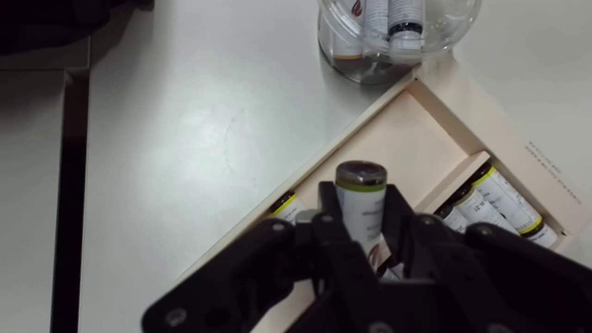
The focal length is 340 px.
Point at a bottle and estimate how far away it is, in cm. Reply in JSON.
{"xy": [488, 181], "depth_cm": 27.2}
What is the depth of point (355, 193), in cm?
16.0
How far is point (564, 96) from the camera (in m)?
0.317
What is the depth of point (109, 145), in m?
0.283
